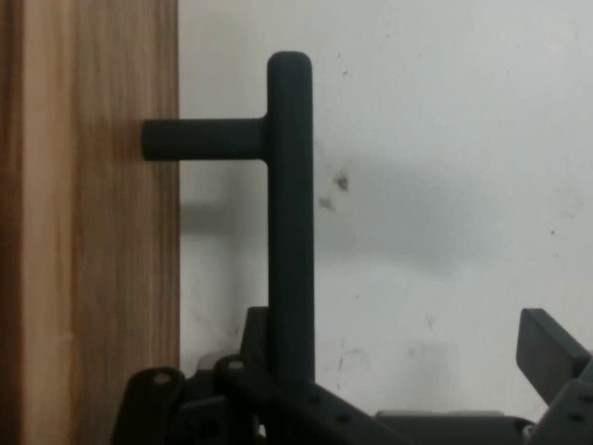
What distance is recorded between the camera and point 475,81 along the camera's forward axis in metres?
0.254

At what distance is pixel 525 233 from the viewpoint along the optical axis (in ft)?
0.827

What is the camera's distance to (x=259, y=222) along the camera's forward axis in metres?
0.258

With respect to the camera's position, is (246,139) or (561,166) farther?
(561,166)

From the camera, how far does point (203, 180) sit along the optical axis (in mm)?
258

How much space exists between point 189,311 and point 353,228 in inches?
3.32

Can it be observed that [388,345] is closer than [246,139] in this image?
No

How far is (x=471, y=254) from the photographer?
0.830 ft

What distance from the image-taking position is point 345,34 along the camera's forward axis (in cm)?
25.6

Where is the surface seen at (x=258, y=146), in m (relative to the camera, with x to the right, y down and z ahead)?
(-0.012, -0.023, 0.171)

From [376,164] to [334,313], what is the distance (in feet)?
0.232

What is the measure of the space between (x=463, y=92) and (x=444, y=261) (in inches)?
3.03

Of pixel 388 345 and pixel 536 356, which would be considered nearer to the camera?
pixel 536 356

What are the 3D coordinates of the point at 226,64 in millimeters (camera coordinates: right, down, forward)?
(-32, -72, 257)

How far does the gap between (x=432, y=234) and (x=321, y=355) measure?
0.074 metres

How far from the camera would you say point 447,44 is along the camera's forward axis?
0.834 feet

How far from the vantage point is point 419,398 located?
25.4cm

